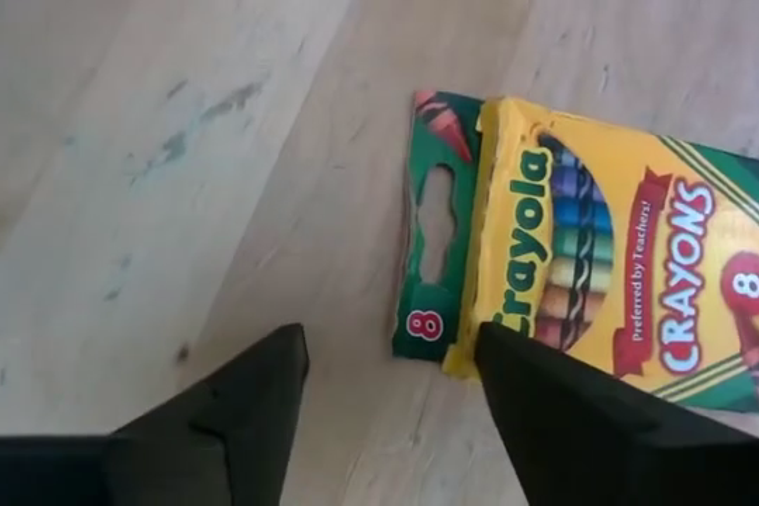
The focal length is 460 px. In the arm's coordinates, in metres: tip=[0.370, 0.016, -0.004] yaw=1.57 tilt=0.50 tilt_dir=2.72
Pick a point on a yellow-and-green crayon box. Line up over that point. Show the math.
Yellow-and-green crayon box: at (631, 255)
Where the gripper would land: (391, 336)
Offset right in the picture ≈ 0.062 m
Offset up in the picture ≈ 0.020 m
Picture right, in the arm's axes = (cos(yaw), sin(yaw)) = (cos(1.57), sin(1.57)) = (0.001, 1.000)
Picture up, in the arm's axes = (-sin(yaw), cos(yaw)) = (-1.000, 0.001)
Move = offset right × picture right + offset up × picture up = 0.062 × (0.001, 1.000) + 0.020 × (-1.000, 0.001) = (-0.020, 0.062) m
New position = tip + move = (0.370, 0.016) + (-0.020, 0.062) = (0.350, 0.078) m
Distance to move = √((-0.020)² + 0.062²) = 0.065 m
Lined up to begin with (within 0.02 m)? 0.065 ≥ 0.02, so no
